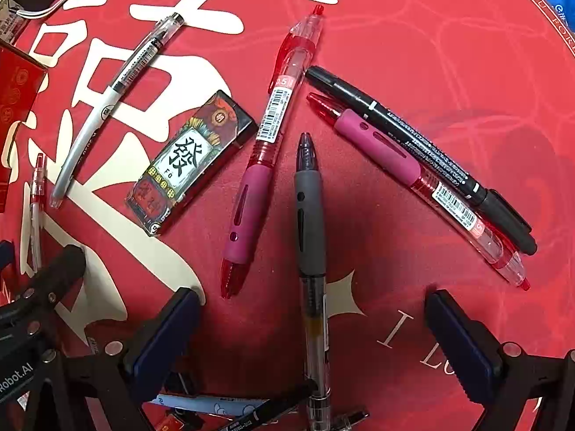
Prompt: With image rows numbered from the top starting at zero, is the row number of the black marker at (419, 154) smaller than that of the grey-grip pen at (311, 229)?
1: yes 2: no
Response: 1

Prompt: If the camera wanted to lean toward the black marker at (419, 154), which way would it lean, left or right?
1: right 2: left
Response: 1

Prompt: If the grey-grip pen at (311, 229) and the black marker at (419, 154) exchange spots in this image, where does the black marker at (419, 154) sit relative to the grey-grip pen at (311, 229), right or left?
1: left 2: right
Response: 1

